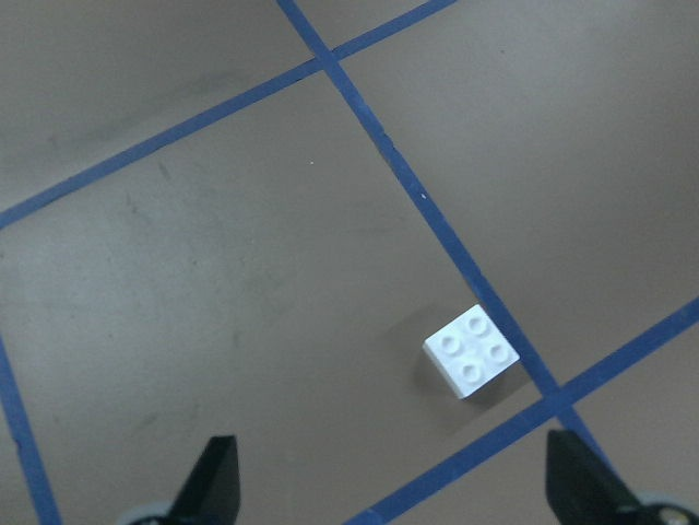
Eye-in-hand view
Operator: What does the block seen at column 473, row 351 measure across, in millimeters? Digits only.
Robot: 34
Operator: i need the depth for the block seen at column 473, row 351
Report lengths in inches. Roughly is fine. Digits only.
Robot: 9
